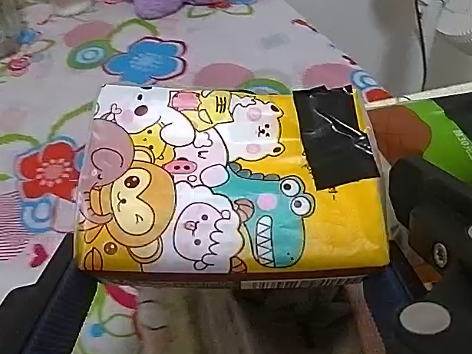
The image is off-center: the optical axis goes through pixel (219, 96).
<question>quick one: x, y, z of the yellow cartoon tissue pack from the camera in mm? axes x right, y down, z forward.</question>
<answer>[0, 14, 111]</answer>
